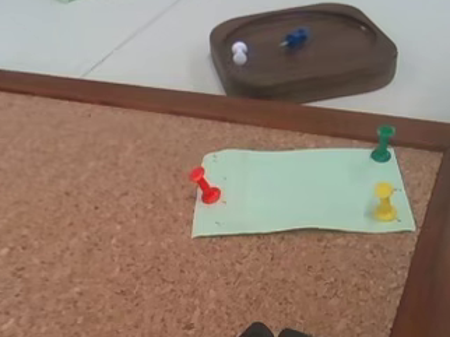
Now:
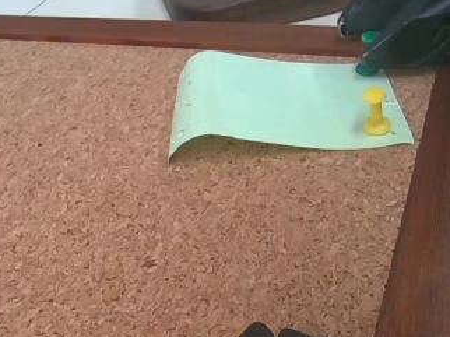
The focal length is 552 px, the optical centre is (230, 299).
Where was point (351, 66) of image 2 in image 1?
[367, 151]
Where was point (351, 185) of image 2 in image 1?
[359, 266]
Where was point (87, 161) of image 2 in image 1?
[136, 227]
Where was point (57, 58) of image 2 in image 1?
[111, 123]
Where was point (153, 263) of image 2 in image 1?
[191, 326]
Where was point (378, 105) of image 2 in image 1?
[386, 198]
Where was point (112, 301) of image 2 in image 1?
out of view
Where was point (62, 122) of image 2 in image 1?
[114, 187]
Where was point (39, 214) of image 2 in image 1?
[96, 274]
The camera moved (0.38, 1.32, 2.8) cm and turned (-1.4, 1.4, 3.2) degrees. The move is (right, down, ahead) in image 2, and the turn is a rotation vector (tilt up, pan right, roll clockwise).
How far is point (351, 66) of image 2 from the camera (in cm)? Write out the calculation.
Match in image 1: (367, 151)
Lens distortion: small
With the camera's turn undone = (367, 151) rotated by (1.4, -1.4, -3.2) degrees = (345, 130)
Parallax in y = 130 - 66 = 64 px
Pixels from centre = 130 - 299 = -169 px
Depth = (focal length × move down - pixels from centre × move ahead) / parallax = (552 × 1.32 - (-169) × 2.8) / 64 = (728.64 - (-473.2)) / 64 = 1201.84 / 64 = 18.8 cm
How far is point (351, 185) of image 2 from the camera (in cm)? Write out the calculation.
Match in image 1: (359, 266)
Lens distortion: small
With the camera's turn undone = (359, 266) rotated by (1.4, -1.4, -3.2) degrees = (343, 246)
Parallax in y = 246 - 185 = 61 px
Pixels from centre = 246 - 299 = -53 px
Depth = (focal length × move down - pixels from centre × move ahead) / parallax = (552 × 1.32 - (-53) × 2.8) / 61 = (728.64 - (-148.4)) / 61 = 877.04 / 61 = 14.4 cm
